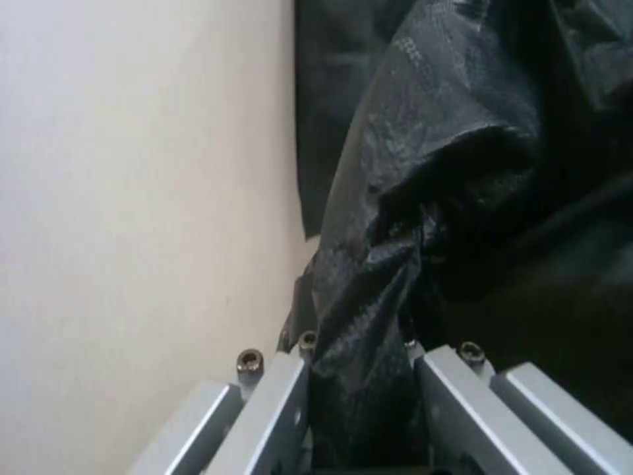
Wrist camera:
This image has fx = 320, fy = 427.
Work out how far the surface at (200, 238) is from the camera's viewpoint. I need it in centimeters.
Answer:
39 cm
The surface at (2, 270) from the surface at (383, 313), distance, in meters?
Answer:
0.36 m
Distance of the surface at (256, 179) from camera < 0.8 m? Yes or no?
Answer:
yes
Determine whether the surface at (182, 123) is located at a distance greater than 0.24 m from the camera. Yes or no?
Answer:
yes
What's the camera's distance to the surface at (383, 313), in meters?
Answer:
0.08 m
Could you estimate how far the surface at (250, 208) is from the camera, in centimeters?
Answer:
39 cm
